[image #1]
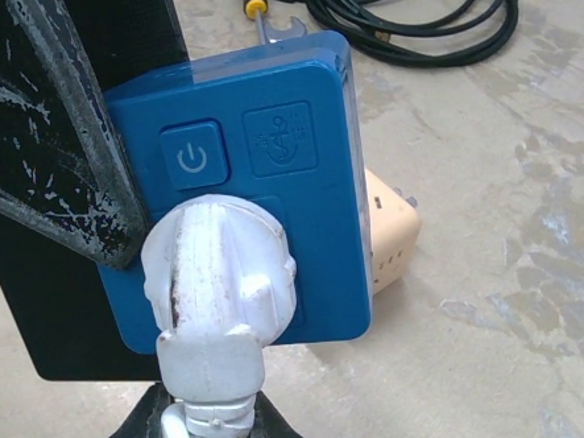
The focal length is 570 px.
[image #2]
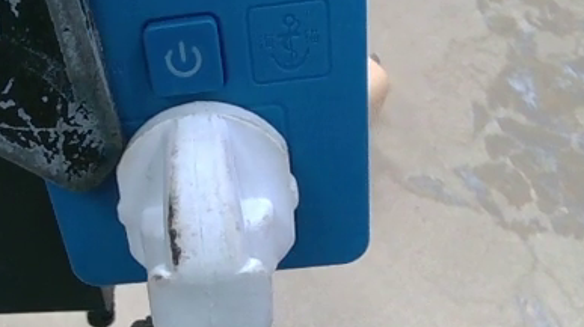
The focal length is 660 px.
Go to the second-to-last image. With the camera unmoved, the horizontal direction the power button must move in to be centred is right.
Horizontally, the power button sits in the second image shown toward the left.
